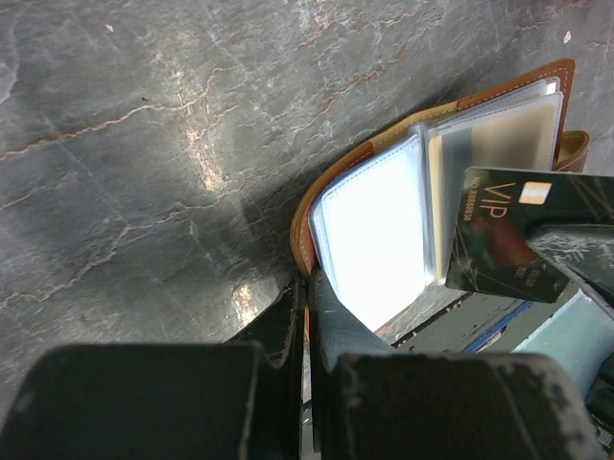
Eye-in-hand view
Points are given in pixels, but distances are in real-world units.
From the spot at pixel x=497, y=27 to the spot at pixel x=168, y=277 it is 18 centimetres.
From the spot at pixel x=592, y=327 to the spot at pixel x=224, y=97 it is 61 centimetres.
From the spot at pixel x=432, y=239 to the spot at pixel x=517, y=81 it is 8 centimetres.
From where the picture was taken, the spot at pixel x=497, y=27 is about 17 centimetres away.
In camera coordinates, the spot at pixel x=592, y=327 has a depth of 52 centimetres.
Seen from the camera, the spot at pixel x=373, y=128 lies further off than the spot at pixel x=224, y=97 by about 4 centimetres.
